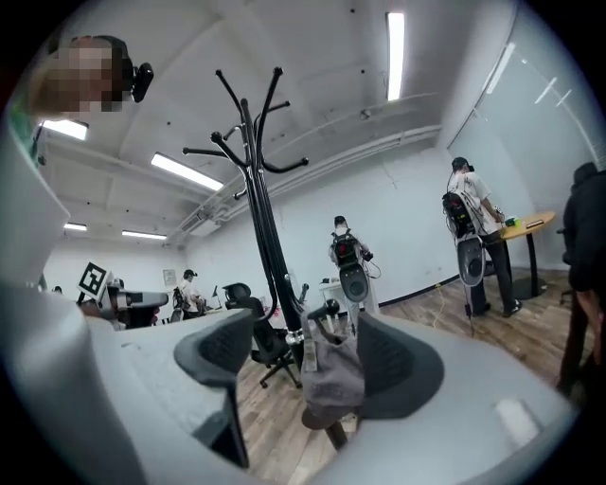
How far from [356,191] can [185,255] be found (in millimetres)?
6161

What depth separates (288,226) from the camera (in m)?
3.215

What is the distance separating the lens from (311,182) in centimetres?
308.2

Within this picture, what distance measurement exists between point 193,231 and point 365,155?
470.8 centimetres

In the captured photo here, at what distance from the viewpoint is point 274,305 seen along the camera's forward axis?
27.3cm

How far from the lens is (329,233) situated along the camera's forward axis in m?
2.855

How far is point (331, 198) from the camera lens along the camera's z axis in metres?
2.891

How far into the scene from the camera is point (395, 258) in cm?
234.0

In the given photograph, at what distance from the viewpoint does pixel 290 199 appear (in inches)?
127.94

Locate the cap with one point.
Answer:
(337, 372)

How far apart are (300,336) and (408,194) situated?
3.123 metres

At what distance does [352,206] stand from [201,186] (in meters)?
3.464

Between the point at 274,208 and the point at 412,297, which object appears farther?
the point at 274,208

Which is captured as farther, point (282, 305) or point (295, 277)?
point (295, 277)

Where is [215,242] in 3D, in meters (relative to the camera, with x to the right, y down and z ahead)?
(-2.727, 0.047, 4.003)

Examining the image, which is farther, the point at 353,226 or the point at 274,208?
the point at 274,208

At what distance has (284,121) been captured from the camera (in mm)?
2339

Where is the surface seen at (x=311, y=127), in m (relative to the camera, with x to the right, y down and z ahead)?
(0.169, -2.499, 2.622)
